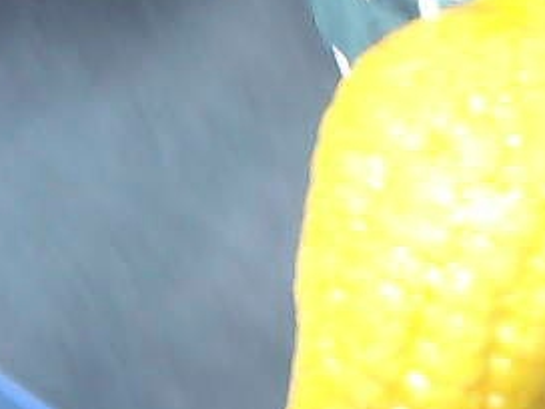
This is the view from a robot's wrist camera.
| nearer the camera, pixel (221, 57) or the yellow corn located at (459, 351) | the yellow corn located at (459, 351) |
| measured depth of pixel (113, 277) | 458 mm |
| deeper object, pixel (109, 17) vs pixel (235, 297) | pixel (109, 17) |
